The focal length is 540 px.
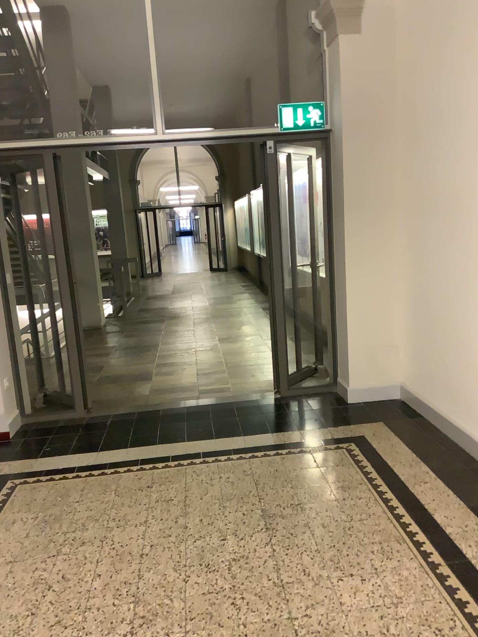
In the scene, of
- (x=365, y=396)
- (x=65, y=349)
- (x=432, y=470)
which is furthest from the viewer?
(x=65, y=349)

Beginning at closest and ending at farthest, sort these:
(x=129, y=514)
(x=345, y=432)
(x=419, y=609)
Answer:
(x=419, y=609), (x=129, y=514), (x=345, y=432)

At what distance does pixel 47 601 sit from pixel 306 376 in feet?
10.2

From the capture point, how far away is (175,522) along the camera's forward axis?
2783mm

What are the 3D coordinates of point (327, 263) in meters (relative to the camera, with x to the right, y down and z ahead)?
(0.77, -0.48, 4.73)

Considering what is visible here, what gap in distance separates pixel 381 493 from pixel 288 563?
0.77 m

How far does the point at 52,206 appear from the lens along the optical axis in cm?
421

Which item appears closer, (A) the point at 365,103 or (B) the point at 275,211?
(A) the point at 365,103

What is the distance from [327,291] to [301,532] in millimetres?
2617

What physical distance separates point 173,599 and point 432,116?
10.3ft

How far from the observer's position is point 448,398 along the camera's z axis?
355 centimetres

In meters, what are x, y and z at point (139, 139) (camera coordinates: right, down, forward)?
(-0.77, -1.39, 4.23)

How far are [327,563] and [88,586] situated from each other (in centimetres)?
103

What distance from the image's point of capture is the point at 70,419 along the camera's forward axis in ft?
14.4

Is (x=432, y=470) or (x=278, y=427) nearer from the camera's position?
(x=432, y=470)

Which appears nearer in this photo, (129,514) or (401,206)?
(129,514)

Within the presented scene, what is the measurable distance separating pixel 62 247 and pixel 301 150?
2171 mm

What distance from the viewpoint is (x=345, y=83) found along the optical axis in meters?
4.09

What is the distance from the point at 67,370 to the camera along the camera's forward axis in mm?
4844

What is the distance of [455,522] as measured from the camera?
2619 mm

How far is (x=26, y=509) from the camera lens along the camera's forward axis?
299 cm

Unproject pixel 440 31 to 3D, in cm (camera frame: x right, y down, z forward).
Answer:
(122, -174, 330)

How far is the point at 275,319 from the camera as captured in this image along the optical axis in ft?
14.8
